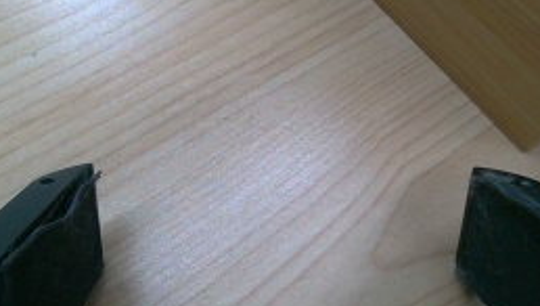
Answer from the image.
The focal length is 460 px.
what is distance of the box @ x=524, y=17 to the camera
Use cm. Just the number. 11.4
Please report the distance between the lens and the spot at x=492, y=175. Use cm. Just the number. 8.8
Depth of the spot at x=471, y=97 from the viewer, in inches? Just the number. 5.1
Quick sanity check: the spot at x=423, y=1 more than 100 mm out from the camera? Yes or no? Yes
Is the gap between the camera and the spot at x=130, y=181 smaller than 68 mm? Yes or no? No
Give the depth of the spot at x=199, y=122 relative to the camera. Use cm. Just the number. 12.0
